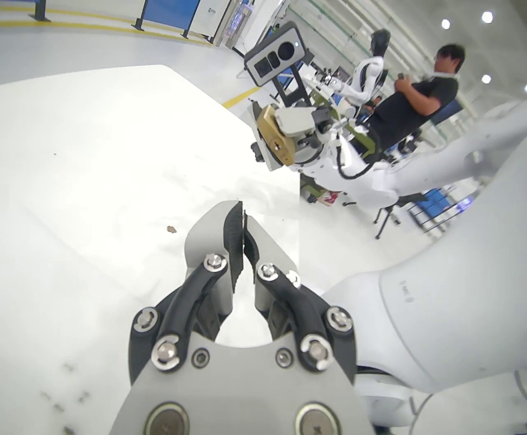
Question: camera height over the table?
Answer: About 23.9 cm.

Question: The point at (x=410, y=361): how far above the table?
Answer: About 7.8 cm.

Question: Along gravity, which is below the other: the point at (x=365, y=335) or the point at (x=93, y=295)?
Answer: The point at (x=93, y=295).

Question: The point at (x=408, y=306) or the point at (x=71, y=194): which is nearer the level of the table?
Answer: The point at (x=71, y=194).

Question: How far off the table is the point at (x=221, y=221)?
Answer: About 16.5 cm.

